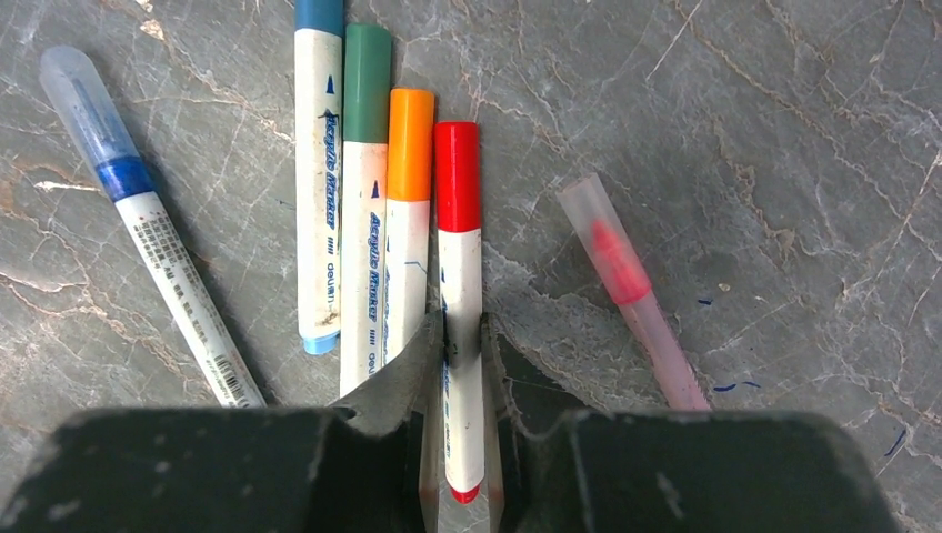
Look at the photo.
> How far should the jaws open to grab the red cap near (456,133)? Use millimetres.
approximately 12mm
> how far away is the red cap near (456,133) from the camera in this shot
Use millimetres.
approximately 129mm
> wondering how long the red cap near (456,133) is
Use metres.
approximately 0.030m
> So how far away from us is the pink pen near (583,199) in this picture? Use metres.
approximately 0.135m
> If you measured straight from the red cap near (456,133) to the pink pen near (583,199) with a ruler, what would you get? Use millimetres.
approximately 40mm
